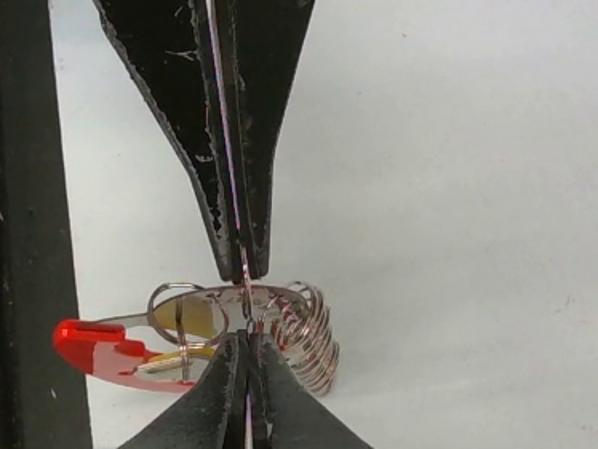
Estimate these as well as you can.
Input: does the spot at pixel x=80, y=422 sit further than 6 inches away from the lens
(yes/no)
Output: yes
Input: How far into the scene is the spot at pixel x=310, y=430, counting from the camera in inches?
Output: 3.4
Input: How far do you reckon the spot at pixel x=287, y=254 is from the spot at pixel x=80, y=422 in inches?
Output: 5.2
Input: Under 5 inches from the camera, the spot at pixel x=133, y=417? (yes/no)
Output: no
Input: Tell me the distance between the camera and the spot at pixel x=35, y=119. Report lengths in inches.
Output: 14.1
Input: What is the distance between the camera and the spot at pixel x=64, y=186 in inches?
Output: 13.3
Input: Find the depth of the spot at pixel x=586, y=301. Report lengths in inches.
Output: 13.4
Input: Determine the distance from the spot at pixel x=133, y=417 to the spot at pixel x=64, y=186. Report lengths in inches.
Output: 5.3
